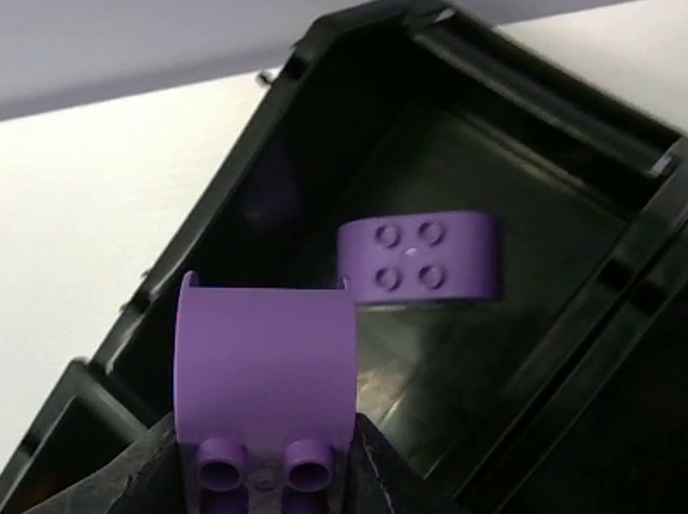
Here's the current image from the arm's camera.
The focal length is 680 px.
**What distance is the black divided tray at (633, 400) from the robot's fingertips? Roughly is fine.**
15 centimetres

